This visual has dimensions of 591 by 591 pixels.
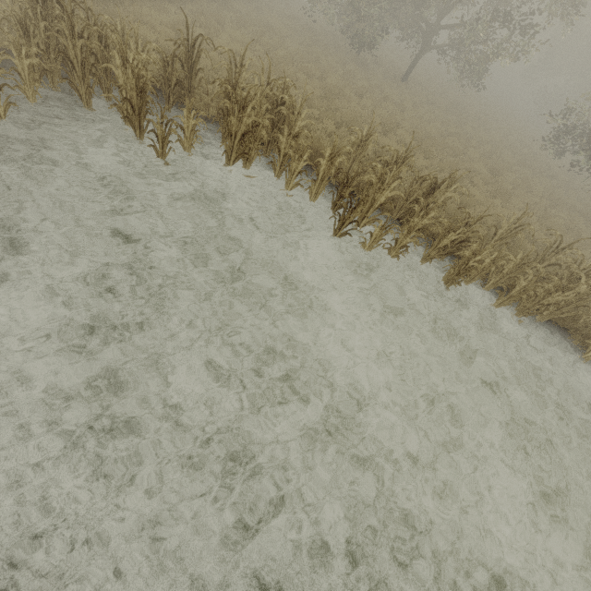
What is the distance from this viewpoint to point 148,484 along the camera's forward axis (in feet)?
10.7

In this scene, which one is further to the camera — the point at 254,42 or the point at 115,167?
the point at 254,42

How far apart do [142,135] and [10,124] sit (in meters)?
2.25

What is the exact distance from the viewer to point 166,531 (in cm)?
308

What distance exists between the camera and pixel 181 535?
3.11 metres

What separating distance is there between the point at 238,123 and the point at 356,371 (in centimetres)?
577

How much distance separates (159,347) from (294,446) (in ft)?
7.68

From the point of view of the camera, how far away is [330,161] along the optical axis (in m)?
6.77

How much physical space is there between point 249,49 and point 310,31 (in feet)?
30.3

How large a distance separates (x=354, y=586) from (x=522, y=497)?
339cm

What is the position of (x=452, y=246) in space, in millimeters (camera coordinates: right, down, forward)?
(4045, -1277, 7637)

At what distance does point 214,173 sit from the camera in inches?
279

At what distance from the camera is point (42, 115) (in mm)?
6094

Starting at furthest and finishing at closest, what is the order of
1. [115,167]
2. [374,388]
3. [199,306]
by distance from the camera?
[115,167]
[374,388]
[199,306]

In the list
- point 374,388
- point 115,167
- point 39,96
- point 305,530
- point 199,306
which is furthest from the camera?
point 39,96

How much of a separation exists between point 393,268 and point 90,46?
7.71m

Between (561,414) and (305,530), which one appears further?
(561,414)

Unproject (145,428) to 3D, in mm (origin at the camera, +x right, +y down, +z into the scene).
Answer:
(-1805, 1605, 3555)

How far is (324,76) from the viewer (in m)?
14.4

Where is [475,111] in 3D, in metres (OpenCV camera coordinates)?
(15.85, -16.26, 26.08)

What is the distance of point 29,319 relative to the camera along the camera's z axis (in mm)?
3766

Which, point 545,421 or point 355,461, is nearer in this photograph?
point 355,461

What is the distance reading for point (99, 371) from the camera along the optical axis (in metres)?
3.73
